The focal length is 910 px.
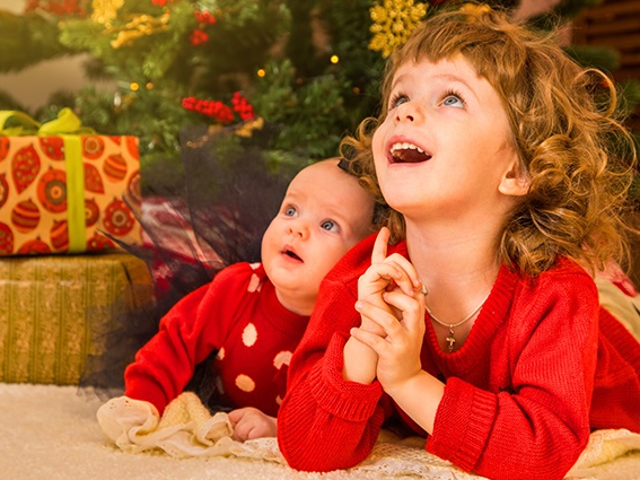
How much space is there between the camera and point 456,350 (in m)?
1.06

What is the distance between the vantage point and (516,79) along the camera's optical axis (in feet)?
3.40

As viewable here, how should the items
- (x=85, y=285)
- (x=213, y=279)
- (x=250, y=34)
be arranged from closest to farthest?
(x=213, y=279)
(x=85, y=285)
(x=250, y=34)

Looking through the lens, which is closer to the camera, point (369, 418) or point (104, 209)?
point (369, 418)

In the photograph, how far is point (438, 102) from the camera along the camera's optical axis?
1.02 m

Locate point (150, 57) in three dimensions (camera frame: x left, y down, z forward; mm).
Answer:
(353, -381, 1912)

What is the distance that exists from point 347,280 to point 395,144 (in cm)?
17

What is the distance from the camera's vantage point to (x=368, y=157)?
1201 mm

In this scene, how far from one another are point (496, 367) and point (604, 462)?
0.22 meters

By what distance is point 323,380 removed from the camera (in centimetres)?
98

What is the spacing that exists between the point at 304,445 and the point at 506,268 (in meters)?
0.31

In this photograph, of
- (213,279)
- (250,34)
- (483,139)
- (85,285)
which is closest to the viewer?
(483,139)

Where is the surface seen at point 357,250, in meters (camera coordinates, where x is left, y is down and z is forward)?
(-0.05, 0.01, 1.12)

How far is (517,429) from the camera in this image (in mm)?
926

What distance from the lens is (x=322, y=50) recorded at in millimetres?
1976

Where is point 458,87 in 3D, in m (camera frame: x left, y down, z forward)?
(-0.16, -0.17, 1.02)

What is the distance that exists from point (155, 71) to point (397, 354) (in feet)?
3.84

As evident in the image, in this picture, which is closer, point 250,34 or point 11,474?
point 11,474

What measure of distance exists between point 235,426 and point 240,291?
18 centimetres

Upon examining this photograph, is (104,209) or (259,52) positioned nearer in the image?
(104,209)

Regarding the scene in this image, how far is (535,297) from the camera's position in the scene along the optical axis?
100 cm

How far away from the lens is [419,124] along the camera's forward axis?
38.9 inches

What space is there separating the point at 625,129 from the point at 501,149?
20 cm
